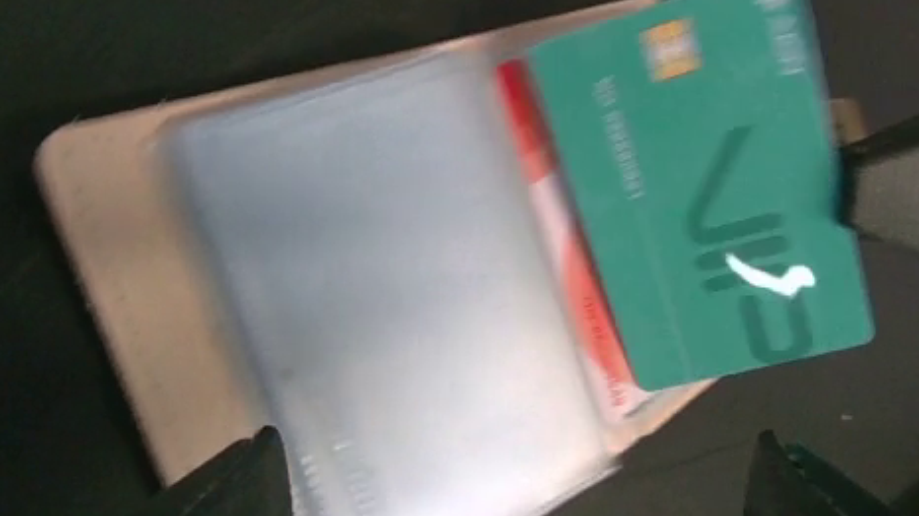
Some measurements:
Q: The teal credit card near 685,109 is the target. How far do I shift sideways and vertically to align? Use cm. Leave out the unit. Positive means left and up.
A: -3.3, +2.3
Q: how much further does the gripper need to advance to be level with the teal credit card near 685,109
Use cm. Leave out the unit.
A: 7.9
